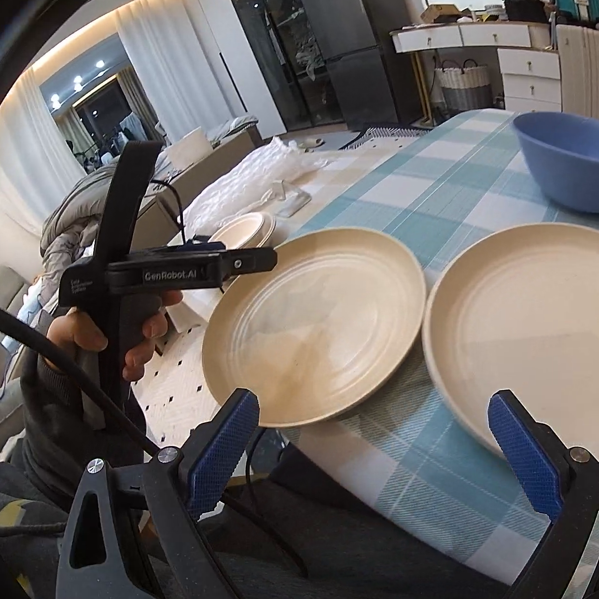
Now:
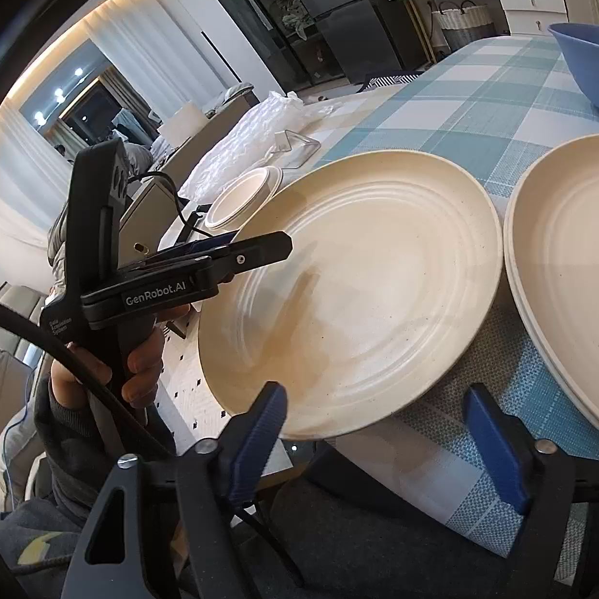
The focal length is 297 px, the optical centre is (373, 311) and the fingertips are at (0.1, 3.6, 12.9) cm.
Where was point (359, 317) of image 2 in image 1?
[323, 351]
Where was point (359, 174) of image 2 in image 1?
[334, 244]
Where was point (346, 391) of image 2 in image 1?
[302, 398]
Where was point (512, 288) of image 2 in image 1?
[423, 343]
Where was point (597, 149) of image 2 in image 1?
[522, 237]
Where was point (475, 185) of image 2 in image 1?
[416, 266]
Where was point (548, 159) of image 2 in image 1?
[476, 247]
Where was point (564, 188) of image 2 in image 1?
[486, 269]
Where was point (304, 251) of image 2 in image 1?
[287, 298]
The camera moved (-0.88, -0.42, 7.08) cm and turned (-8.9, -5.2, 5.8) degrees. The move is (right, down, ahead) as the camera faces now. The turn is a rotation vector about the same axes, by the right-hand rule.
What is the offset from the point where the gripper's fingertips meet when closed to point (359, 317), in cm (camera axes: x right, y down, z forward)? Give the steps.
Match in image 1: (323, 351)
Lens distortion: small
Without the rotation = (323, 351) rotated by (8.9, 5.2, -5.8) degrees = (353, 308)
Shift in y = 308 − 317 = -9 px, too small to triangulate
Depth ≈ 17.9 cm
Right of the camera = (x − centre x) × depth / focal length = (359 − 373) × 17.9 / 297 = -0.8 cm
Down from the camera = (y − centre y) × depth / focal length = (317 − 311) × 17.9 / 297 = 0.4 cm
Offset = (right, down, depth) − fingertips = (-0.8, 0.4, 17.9) − (0.1, 3.6, 12.9) = (-0.9, -3.2, 5.0) cm
Would closing now pinch that exact spot? no
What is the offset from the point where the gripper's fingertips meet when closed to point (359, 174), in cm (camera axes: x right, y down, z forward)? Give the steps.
Match in image 1: (334, 244)
Lens distortion: too large to triangulate
Depth ≈ 21.7 cm
Right of the camera ≈ -1.2 cm
Down from the camera ≈ -10.8 cm
Offset = (right, down, depth) − fingertips = (-1.2, -10.8, 21.7) − (0.1, 3.6, 12.9) = (-1.3, -14.4, 8.8) cm
Would closing now pinch that exact spot? no
